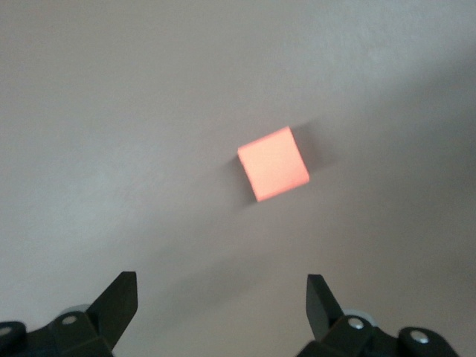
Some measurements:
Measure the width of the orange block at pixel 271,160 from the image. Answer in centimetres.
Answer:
5.8 cm
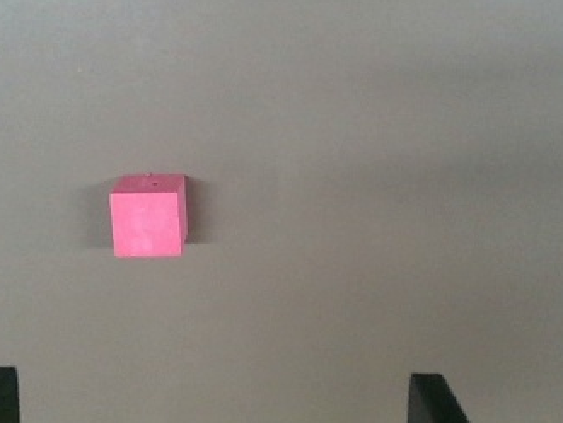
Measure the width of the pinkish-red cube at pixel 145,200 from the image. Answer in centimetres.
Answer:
6.5 cm
